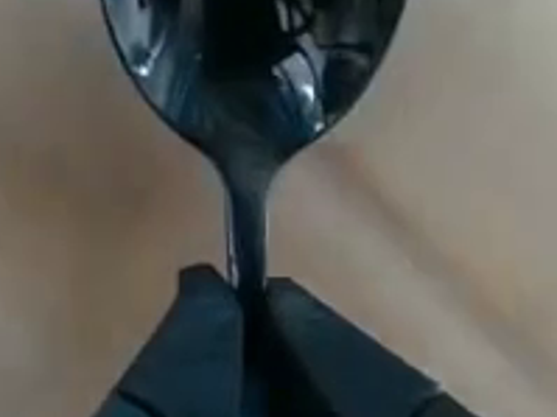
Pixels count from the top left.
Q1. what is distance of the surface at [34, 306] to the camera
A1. roughly 124 mm

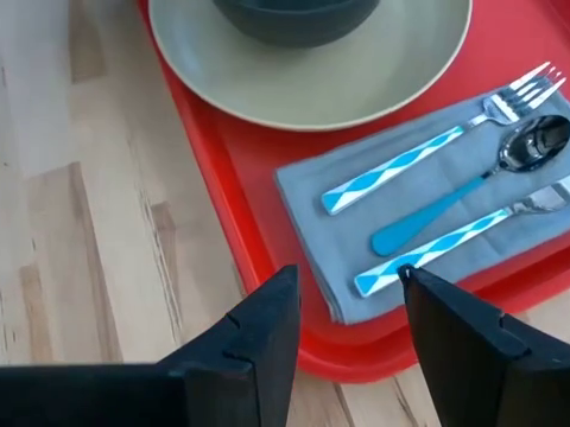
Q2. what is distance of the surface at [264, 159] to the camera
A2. roughly 297 mm

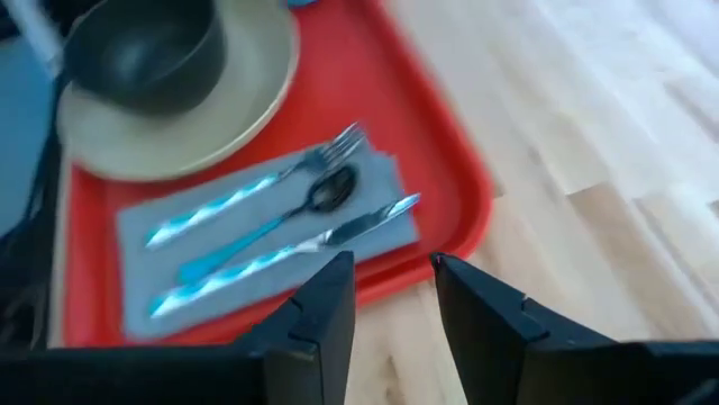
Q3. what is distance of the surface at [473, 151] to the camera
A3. roughly 302 mm

